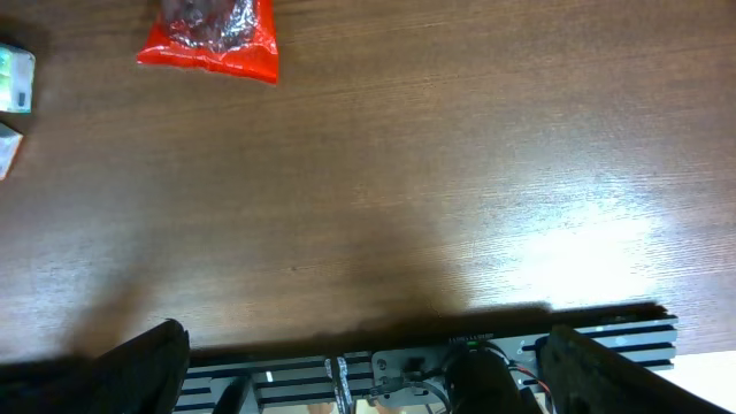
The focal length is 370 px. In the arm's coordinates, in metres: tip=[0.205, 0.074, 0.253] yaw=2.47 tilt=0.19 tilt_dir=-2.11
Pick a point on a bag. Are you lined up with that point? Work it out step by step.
Bag: pixel (213, 35)
Going straight down, the gripper lands at: (373, 175)
Offset right in the image: about -0.130 m
Offset up in the image: about 0.118 m
Image right, in the arm's axes = (cos(yaw), sin(yaw)) = (cos(2.47), sin(2.47)) = (-0.783, 0.622)
Image up, in the arm's axes = (-sin(yaw), cos(yaw)) = (-0.622, -0.783)
Move = offset right * image right + offset up * image up = -0.130 * (-0.783, 0.622) + 0.118 * (-0.622, -0.783) = (0.028, -0.173) m
Target = tip + move = (0.205, 0.074) + (0.028, -0.173) = (0.233, -0.099) m
Distance to move = sqrt(0.028^2 + (-0.173)^2) = 0.175 m
Lined up (within 0.02 m)? 0.175 >= 0.02, so no
